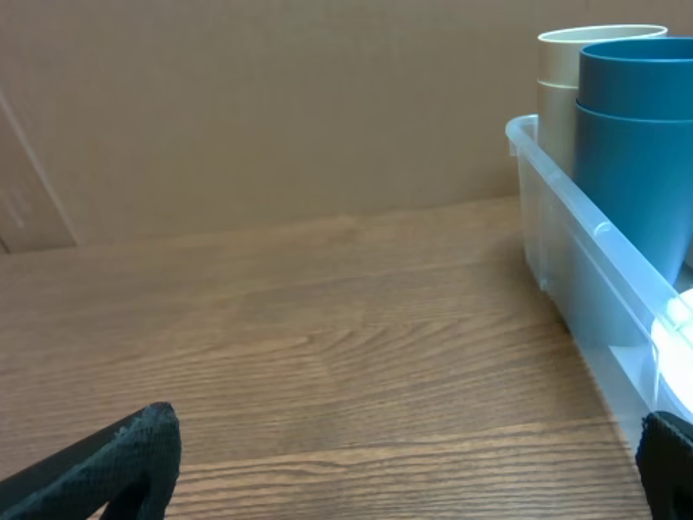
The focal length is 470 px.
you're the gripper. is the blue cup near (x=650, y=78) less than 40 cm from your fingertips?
yes
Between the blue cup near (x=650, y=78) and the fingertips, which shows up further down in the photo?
the fingertips
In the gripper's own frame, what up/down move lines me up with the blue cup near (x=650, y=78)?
up: 5.1 cm
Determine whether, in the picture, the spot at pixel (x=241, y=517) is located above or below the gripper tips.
below
